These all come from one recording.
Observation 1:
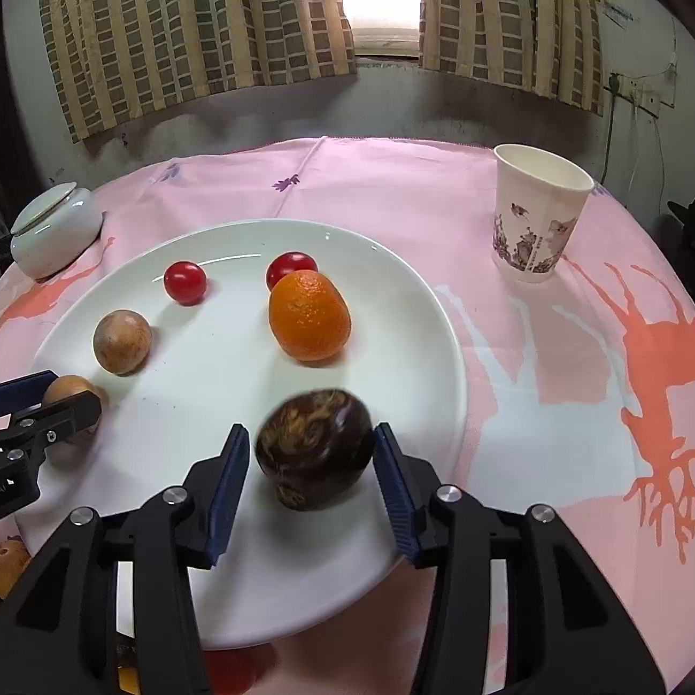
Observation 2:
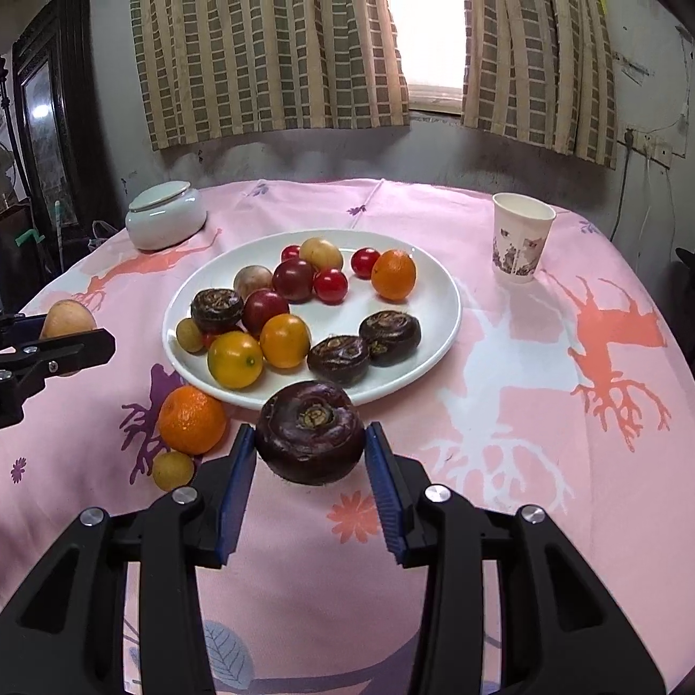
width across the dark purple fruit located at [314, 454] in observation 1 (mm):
41
